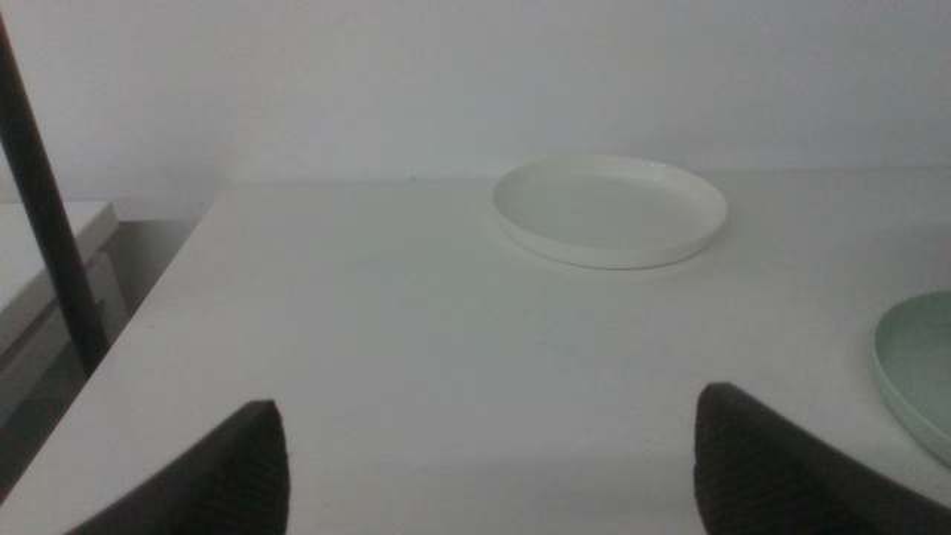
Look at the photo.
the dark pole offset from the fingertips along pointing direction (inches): 11.4
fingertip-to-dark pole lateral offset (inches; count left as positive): +10.1
